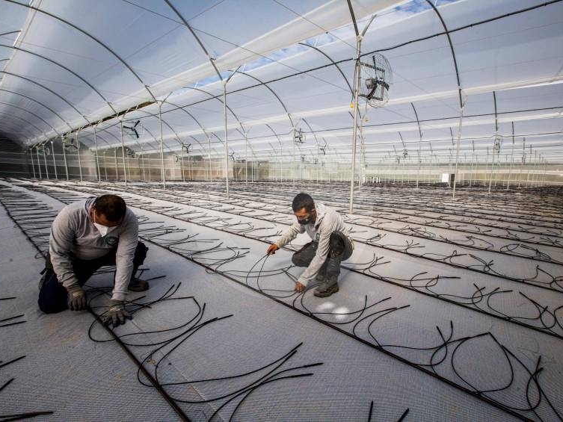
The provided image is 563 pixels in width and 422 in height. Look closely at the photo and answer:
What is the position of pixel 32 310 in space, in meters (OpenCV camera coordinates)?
(-2.20, 0.88, 2.41)

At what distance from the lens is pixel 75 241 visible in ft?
7.81

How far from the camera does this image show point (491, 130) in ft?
52.8

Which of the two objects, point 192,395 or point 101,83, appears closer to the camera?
point 192,395

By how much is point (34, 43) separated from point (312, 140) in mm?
17661

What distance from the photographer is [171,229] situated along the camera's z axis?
5.71 m

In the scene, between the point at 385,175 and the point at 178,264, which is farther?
the point at 385,175

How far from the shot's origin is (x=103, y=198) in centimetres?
217

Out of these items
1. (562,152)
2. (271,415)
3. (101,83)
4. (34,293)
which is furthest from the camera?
(562,152)

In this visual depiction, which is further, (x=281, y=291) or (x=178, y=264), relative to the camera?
(x=178, y=264)

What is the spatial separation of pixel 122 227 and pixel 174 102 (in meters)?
13.8

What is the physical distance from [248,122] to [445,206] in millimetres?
12208

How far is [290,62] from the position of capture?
9.58 metres

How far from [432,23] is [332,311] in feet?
26.7

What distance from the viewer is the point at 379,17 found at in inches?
286

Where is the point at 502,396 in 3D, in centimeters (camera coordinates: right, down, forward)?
(132, 111, 162)

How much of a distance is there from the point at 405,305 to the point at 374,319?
1.53ft

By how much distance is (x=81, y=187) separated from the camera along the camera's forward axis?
16043mm

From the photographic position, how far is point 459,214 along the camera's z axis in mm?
8095

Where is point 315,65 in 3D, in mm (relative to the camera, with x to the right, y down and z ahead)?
(1178, -5118, 9581)

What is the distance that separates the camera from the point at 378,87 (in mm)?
6575

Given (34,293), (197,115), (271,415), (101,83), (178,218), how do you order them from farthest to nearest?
1. (197,115)
2. (101,83)
3. (178,218)
4. (34,293)
5. (271,415)

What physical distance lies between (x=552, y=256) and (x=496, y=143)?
1412 cm
